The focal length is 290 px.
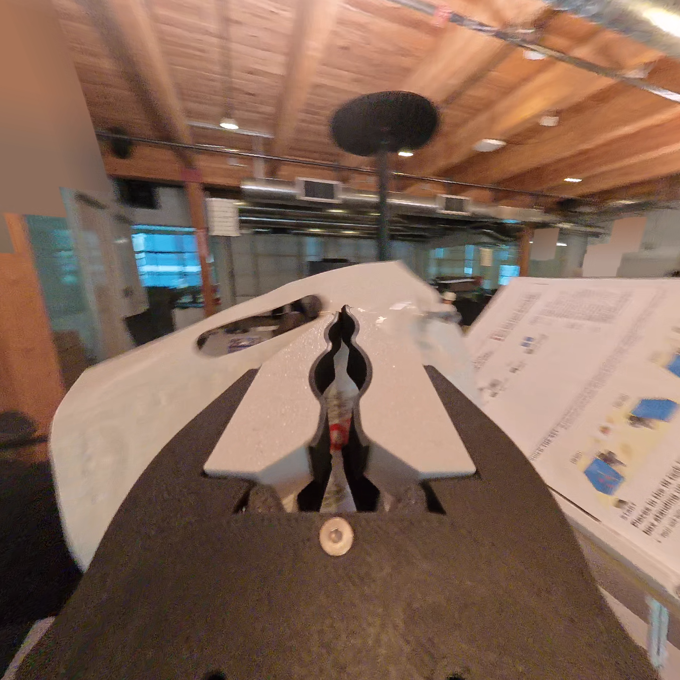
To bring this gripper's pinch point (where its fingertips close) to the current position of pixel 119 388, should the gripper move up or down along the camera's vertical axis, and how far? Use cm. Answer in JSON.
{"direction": "down", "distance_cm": 3.6}

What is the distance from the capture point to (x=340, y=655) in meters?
0.04

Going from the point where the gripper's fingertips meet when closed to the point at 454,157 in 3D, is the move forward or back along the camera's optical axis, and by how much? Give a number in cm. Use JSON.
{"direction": "forward", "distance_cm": 400.1}

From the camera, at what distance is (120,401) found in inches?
4.96

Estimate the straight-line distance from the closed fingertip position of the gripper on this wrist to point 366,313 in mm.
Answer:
14

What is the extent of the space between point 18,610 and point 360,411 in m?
0.36

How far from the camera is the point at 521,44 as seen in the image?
1944 mm

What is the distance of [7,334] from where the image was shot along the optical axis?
1.09 meters

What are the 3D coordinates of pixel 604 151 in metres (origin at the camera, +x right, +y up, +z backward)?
(4.109, 2.936, -4.434)

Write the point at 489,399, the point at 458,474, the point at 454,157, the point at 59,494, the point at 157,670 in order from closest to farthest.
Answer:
the point at 157,670
the point at 458,474
the point at 59,494
the point at 489,399
the point at 454,157

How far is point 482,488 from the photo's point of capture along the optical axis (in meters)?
0.06

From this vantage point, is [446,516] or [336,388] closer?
[446,516]

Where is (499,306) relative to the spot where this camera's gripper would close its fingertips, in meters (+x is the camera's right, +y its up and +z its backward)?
(0.269, 0.041, -0.329)

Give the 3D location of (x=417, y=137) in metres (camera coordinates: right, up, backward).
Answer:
(0.299, 0.780, -1.102)

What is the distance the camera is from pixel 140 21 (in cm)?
208.9

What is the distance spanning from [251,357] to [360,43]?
12.173 feet

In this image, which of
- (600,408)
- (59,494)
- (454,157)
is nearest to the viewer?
(59,494)

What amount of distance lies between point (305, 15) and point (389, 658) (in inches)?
122.43

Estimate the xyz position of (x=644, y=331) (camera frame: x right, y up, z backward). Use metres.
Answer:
(0.327, 0.009, -0.307)

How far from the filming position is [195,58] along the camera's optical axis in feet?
9.27

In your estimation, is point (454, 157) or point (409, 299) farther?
point (454, 157)

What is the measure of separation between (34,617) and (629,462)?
52.1cm

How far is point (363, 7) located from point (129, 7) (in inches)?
66.59

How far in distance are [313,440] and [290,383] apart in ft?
0.07

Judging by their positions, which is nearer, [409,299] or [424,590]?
[424,590]

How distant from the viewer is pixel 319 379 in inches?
3.97

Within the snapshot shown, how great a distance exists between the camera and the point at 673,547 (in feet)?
0.67
